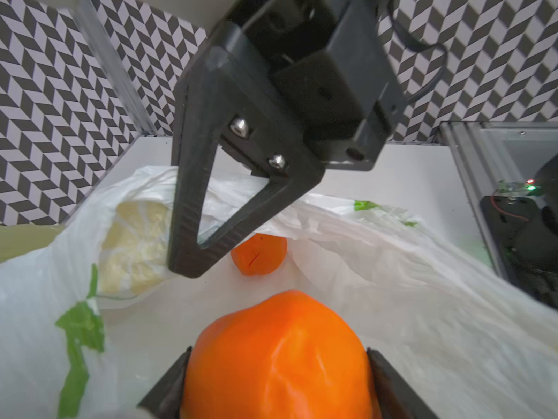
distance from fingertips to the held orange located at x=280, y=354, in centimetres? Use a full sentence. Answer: The straight-line distance between the gripper tips and the held orange located at x=280, y=354 is 3.1 centimetres.
